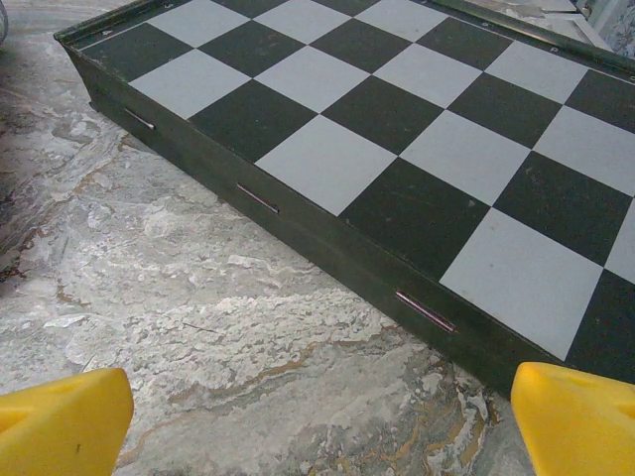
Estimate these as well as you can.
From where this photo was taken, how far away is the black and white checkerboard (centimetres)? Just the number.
15.0

